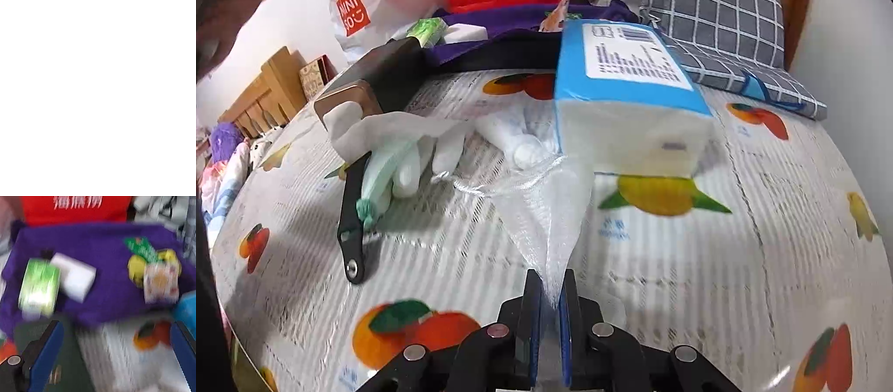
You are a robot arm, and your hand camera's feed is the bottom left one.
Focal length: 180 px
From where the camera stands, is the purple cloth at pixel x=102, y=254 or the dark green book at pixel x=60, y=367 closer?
the dark green book
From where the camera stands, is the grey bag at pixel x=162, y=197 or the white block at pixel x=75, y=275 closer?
the white block
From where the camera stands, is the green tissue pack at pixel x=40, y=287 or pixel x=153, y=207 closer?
the green tissue pack at pixel x=40, y=287
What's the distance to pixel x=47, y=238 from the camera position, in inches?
14.0 inches
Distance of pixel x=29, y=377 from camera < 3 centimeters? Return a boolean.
false
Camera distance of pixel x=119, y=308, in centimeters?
27.3 centimeters
